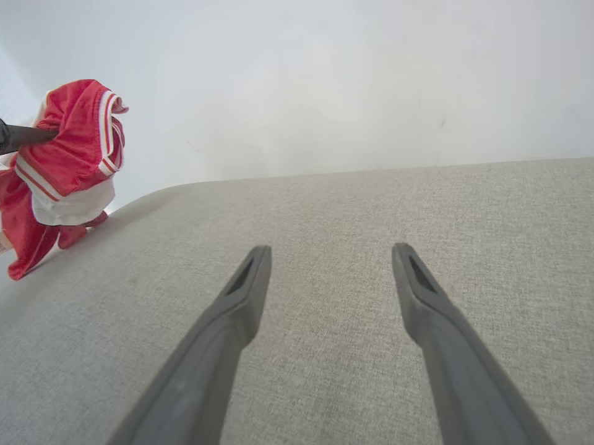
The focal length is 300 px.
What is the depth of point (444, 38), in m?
0.425
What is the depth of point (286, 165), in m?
0.651
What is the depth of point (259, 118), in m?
0.612
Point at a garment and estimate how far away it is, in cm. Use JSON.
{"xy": [55, 189], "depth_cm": 36.7}
